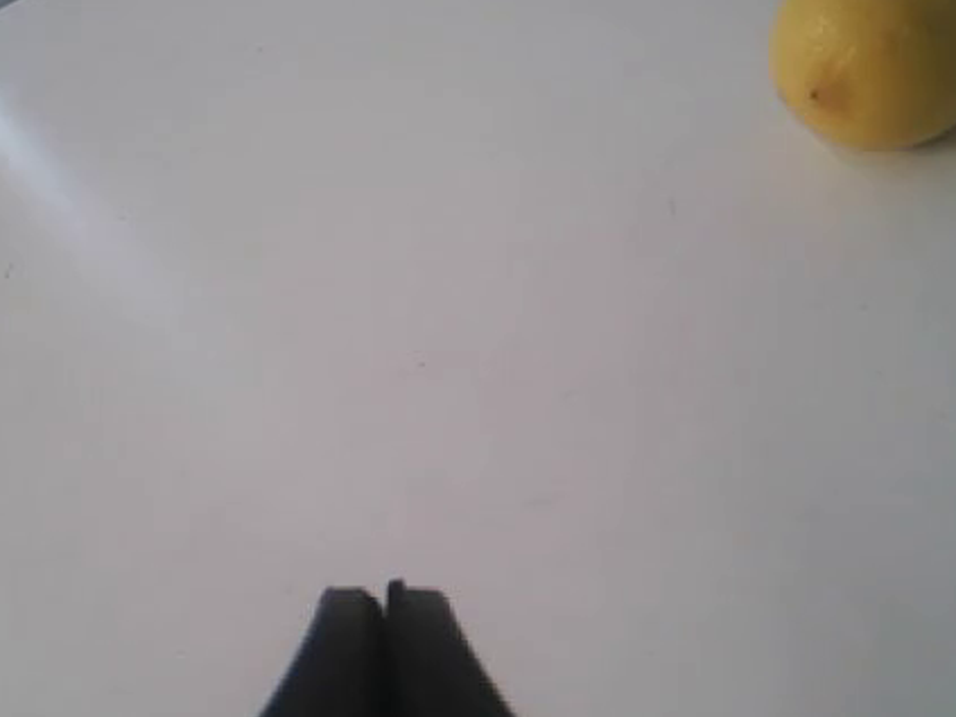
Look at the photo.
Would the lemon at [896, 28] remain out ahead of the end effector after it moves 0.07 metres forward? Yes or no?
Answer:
yes
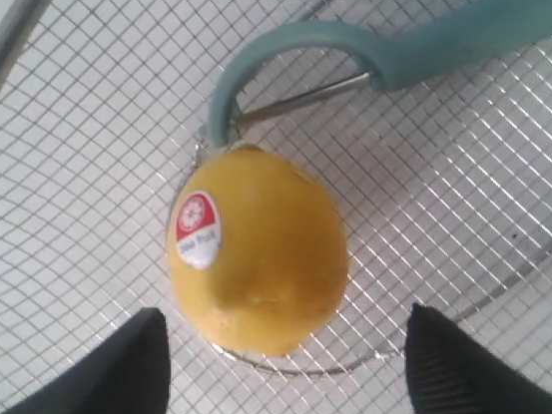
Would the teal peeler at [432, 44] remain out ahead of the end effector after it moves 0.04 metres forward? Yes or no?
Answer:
yes
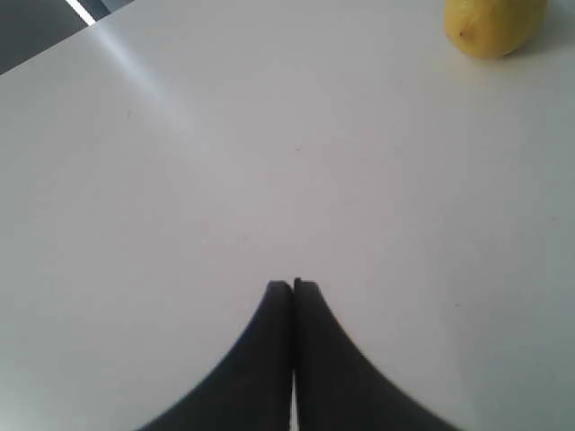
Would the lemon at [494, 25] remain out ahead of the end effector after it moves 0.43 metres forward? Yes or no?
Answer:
no
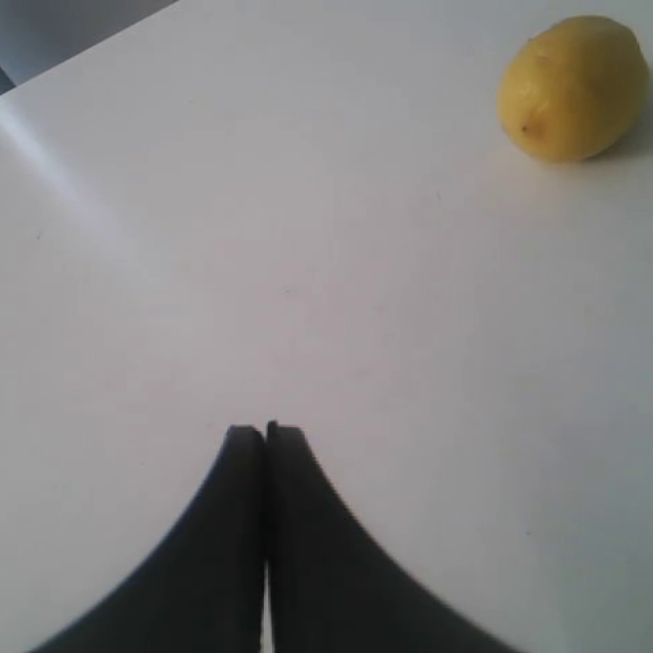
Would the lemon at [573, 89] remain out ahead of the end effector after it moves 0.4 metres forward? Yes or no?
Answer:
no
